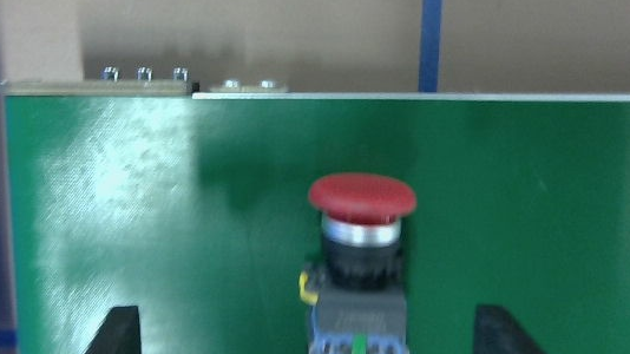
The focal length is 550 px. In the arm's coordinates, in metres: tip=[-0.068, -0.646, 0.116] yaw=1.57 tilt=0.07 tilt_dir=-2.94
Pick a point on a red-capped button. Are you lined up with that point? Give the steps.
Red-capped button: pixel (367, 200)
Where the gripper would land: (303, 251)
Gap right in the image ≈ 0.024 m
Gap up in the image ≈ 0.023 m
Image right, in the arm's axes = (cos(yaw), sin(yaw)) = (cos(1.57), sin(1.57)) = (0.001, 1.000)
Image up, in the arm's axes = (-sin(yaw), cos(yaw)) = (-1.000, 0.001)
Move = gap right × image right + gap up × image up = 0.024 × (0.001, 1.000) + 0.023 × (-1.000, 0.001) = (-0.023, 0.024) m
Goal = tip + move = (-0.068, -0.646) + (-0.023, 0.024) = (-0.091, -0.622) m
Distance to move = √((-0.023)² + 0.024²) = 0.033 m
Lined up (within 0.02 m)? 0.033 ≥ 0.02, so no
